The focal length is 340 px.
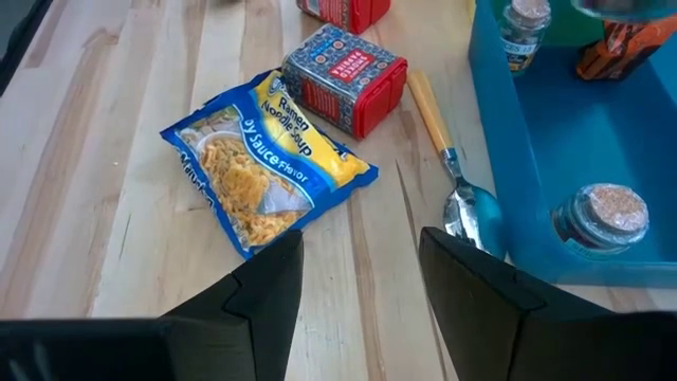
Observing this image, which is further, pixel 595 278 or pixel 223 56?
pixel 223 56

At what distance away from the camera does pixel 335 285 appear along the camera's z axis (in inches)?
9.12

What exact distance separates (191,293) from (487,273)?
0.212 m

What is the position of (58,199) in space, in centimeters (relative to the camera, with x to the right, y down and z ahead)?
(-22.2, 0.8, 27.2)

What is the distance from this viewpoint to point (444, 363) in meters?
0.206

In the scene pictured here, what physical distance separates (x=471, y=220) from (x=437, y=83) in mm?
143

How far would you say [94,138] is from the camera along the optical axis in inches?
11.86

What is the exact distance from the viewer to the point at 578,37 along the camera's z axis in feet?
1.084

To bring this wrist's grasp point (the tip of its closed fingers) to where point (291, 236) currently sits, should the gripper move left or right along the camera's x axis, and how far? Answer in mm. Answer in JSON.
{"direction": "left", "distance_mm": 24}

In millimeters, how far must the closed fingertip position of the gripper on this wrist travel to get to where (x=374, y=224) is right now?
144

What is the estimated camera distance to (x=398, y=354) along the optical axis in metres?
0.210

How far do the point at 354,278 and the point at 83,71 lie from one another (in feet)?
1.119

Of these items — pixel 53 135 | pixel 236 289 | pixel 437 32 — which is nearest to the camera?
pixel 236 289

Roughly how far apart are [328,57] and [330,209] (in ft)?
0.401

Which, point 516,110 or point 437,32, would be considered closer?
point 516,110

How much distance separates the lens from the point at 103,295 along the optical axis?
0.233 meters

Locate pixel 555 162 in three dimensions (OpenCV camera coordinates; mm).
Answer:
(174, -21, 272)

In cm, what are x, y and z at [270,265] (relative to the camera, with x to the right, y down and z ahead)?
(-1.5, 1.7, 7.9)

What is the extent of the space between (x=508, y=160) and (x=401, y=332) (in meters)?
0.135

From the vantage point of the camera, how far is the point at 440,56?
1.110 ft

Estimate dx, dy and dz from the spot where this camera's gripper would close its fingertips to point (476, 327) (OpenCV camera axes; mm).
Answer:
(19, 11, -35)

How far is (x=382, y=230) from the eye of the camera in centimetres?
25.0

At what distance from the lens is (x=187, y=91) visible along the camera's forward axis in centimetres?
32.6

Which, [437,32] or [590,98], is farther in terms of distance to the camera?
[437,32]

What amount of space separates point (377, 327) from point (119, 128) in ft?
0.906

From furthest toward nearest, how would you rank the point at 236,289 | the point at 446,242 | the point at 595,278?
1. the point at 595,278
2. the point at 446,242
3. the point at 236,289

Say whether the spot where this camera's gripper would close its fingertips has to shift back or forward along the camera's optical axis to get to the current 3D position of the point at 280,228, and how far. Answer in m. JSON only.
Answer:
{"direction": "forward", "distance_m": 0.119}
